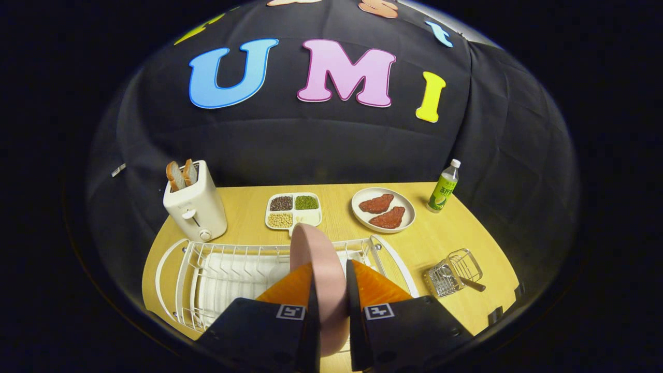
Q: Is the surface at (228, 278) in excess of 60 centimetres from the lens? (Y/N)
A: N.
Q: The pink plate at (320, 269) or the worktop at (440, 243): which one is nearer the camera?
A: Of the pink plate at (320, 269) and the worktop at (440, 243), the lower depth value goes to the pink plate.
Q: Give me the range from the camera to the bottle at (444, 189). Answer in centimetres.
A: The range from the camera to the bottle at (444, 189) is 46.2 centimetres.
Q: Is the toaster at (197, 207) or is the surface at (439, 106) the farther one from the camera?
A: Of the toaster at (197, 207) and the surface at (439, 106), the one sitting further away is the surface at (439, 106).
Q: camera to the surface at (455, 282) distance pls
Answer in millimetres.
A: The surface at (455, 282) has a depth from the camera of 217 millimetres.
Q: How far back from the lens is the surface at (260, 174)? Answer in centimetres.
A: The z-distance from the camera to the surface at (260, 174) is 56.6 centimetres.
